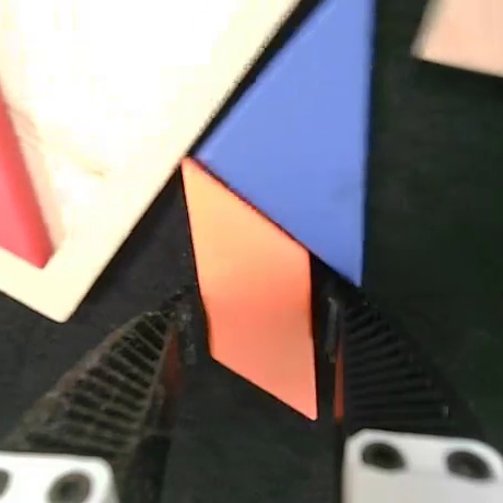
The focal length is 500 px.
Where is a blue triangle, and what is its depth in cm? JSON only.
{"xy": [289, 148], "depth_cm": 10.3}
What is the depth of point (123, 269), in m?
0.121
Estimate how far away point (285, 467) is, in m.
0.145
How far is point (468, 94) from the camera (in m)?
0.106
